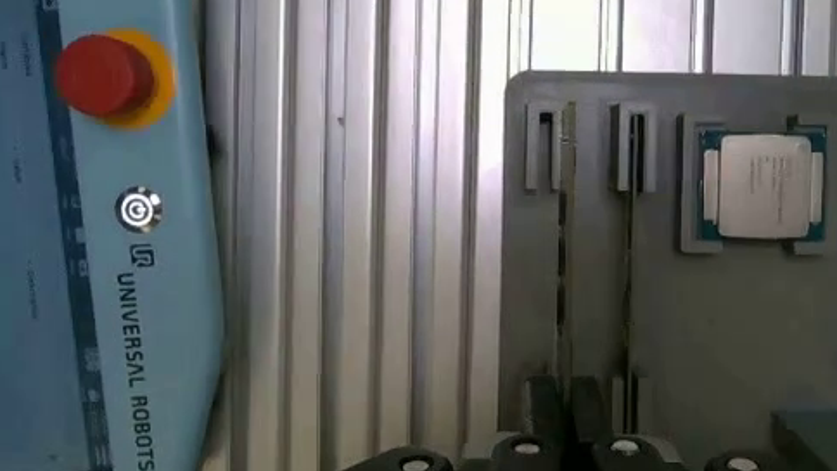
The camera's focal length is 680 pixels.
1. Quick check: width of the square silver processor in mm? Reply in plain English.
Measured across, the square silver processor comes to 49 millimeters.
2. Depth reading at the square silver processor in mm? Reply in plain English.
From the viewpoint of this photo, the square silver processor is 275 millimeters away.
